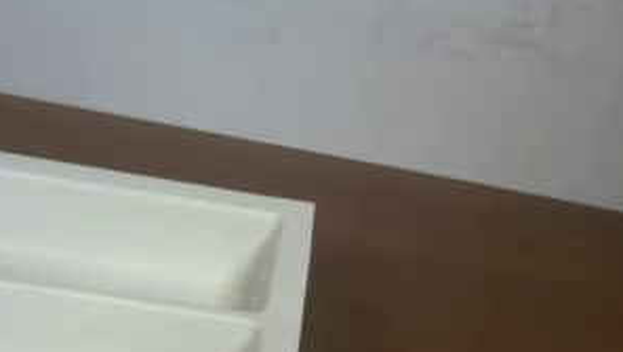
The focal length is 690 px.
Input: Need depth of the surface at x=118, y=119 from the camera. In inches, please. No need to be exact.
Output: 25 in
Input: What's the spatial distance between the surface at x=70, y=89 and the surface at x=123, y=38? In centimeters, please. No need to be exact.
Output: 7 cm
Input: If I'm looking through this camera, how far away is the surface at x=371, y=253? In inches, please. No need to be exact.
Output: 19 in
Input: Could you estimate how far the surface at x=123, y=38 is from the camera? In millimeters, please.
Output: 611 mm
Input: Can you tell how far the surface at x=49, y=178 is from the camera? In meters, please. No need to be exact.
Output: 0.41 m
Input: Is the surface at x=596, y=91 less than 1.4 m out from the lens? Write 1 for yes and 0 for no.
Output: 1
